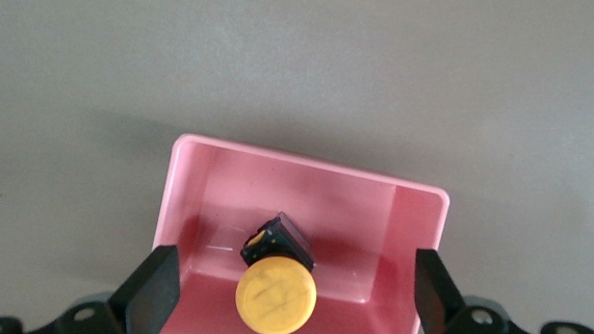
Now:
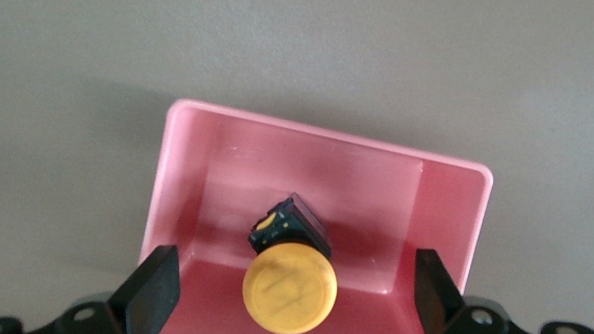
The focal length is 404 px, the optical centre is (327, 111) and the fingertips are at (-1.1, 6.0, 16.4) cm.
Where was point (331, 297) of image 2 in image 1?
[311, 302]
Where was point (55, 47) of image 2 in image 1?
[69, 83]
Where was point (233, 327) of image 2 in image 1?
[226, 330]
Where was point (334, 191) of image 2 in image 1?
[317, 211]
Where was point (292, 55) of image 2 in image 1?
[280, 90]
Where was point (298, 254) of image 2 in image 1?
[283, 266]
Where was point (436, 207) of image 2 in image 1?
[406, 225]
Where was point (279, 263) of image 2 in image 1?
[267, 274]
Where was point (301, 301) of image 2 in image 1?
[285, 306]
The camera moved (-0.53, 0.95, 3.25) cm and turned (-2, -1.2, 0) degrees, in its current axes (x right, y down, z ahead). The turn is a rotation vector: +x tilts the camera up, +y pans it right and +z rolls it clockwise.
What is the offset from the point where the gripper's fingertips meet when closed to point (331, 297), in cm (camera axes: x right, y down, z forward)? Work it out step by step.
In image 1: (311, 302)
Lens distortion: small, but the parallax is too slight for a reliable depth
Estimated depth ≈ 16.6 cm
Right of the camera = (x - centre x) × depth / focal length = (331 - 327) × 16.6 / 404 = 0.2 cm
Down from the camera = (y - centre y) × depth / focal length = (297 - 111) × 16.6 / 404 = 7.6 cm
Offset = (right, down, depth) - fingertips = (0.2, 7.6, 16.6) - (-1.1, 6.0, 16.4) = (1.3, 1.6, 0.2) cm
If I closed now, would that point be between the fingertips? maybe
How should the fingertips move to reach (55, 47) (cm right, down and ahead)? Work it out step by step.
In image 1: (69, 83)
Lens distortion: small
With the camera's turn undone = (69, 83) rotated by (2, 1.2, 0) degrees = (80, 69)
Disparity in x = 80 - 55 = 25 px
Pixels from centre = 80 - 327 = -247 px
Depth = (focal length × move right - pixels from centre × move ahead) / disparity = (404 × (-0.53) - (-247) × 3.25) / 25 = (-214.12 - (-802.75)) / 25 = 588.63 / 25 = 23.5 cm
Right of the camera ≈ -16.0 cm
Down from the camera ≈ -3.8 cm
Offset = (right, down, depth) - fingertips = (-16.0, -3.8, 23.5) - (-1.1, 6.0, 16.4) = (-14.9, -9.8, 7.1) cm
If I closed now, would that point be between the fingertips? no
